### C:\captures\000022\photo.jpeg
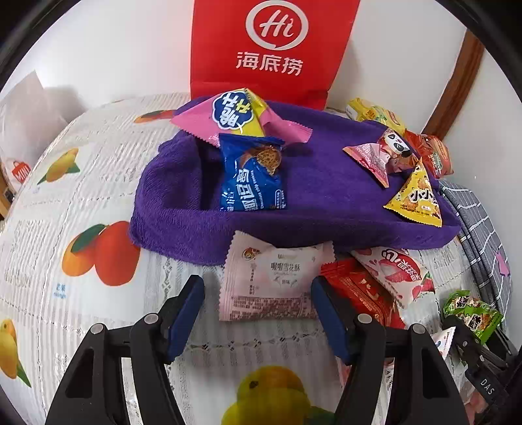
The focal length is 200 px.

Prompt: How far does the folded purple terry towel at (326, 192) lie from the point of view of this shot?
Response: approximately 7.4 inches

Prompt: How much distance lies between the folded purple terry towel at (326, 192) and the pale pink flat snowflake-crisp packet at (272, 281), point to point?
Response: approximately 4.5 inches

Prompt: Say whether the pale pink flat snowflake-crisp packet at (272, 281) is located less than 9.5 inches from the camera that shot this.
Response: yes

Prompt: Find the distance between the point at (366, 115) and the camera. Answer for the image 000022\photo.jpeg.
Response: approximately 12.6 inches

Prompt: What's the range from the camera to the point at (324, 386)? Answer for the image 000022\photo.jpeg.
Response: approximately 3.7 inches

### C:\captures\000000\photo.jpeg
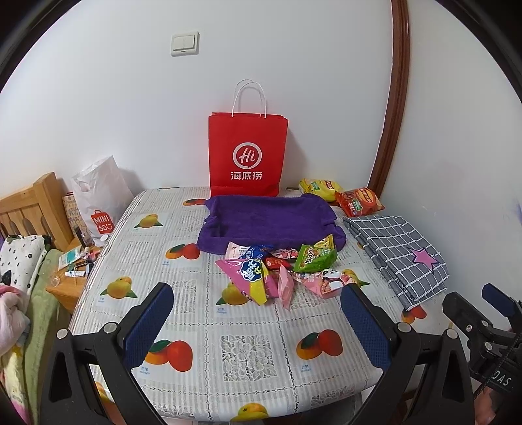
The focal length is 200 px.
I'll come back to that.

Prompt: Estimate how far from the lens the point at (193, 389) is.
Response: approximately 8.1 inches

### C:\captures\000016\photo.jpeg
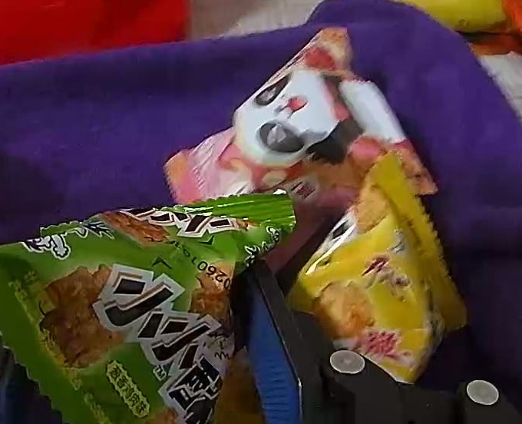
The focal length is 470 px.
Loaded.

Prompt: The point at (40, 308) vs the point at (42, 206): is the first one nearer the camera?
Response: yes

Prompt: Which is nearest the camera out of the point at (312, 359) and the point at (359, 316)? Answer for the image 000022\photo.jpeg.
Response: the point at (359, 316)

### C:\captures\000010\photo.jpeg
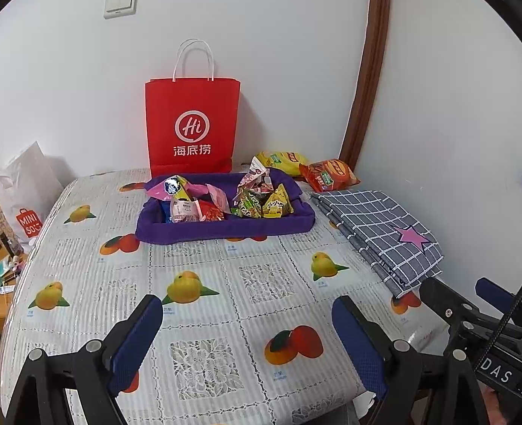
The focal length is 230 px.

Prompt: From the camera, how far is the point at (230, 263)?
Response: approximately 15.0 inches

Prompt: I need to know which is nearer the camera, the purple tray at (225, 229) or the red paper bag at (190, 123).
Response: the purple tray

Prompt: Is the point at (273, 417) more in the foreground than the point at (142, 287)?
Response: yes

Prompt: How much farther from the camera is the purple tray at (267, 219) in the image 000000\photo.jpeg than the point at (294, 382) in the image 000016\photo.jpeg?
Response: 19.0 inches

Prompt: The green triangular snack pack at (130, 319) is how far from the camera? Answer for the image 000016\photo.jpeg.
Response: approximately 3.8 inches

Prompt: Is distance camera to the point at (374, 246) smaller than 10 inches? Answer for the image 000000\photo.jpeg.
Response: no

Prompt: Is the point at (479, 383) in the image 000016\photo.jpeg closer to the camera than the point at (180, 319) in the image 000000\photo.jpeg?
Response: yes

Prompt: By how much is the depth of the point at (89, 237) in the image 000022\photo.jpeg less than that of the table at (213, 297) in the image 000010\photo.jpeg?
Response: 7.7 inches

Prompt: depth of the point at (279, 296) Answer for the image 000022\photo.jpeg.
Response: approximately 4.4 inches

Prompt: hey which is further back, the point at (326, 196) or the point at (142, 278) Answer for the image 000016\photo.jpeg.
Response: the point at (326, 196)

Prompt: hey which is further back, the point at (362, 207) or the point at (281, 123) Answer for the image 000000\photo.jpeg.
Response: the point at (362, 207)

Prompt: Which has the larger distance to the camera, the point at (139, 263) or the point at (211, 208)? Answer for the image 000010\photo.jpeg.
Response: the point at (211, 208)

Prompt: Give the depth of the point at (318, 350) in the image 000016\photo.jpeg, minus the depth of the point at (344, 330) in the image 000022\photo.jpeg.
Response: 0.8 inches

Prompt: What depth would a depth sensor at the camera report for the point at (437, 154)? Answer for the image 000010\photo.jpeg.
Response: approximately 20.1 inches

